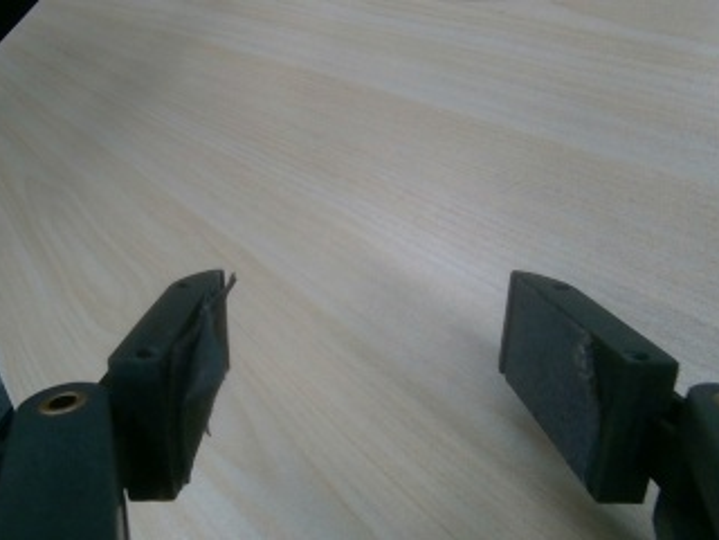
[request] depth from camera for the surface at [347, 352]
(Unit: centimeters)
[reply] About 14.9 centimeters.
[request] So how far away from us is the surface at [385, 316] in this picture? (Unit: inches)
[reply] 5.9 inches or so.
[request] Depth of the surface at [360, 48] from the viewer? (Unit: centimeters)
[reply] That's 21.2 centimeters.
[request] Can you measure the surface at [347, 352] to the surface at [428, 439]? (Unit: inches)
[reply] 1.4 inches or so.
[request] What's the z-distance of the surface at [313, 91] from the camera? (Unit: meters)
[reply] The camera is 0.212 meters from the surface at [313, 91].
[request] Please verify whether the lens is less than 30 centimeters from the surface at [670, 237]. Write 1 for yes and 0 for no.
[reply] 1
